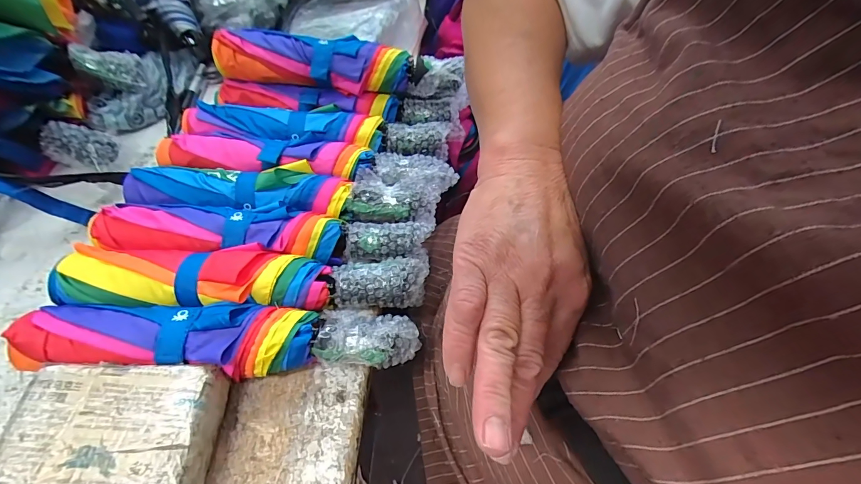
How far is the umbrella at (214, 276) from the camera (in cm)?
33.8
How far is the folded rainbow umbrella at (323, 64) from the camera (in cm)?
45.6
